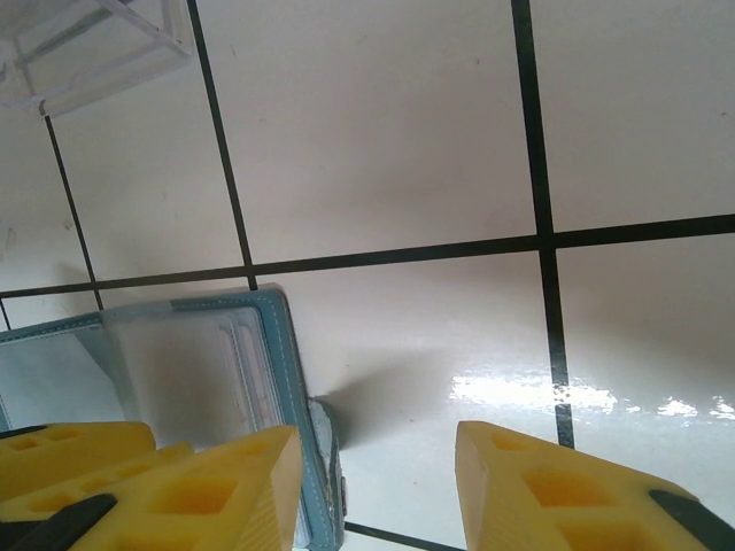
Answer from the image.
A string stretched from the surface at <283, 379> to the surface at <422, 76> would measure 10.7 centimetres.
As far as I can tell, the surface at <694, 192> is 9.6 centimetres from the camera.
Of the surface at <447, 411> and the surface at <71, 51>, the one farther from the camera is the surface at <71, 51>.
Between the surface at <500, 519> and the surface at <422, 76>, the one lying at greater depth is the surface at <422, 76>.
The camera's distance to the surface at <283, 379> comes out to 16.0 centimetres.
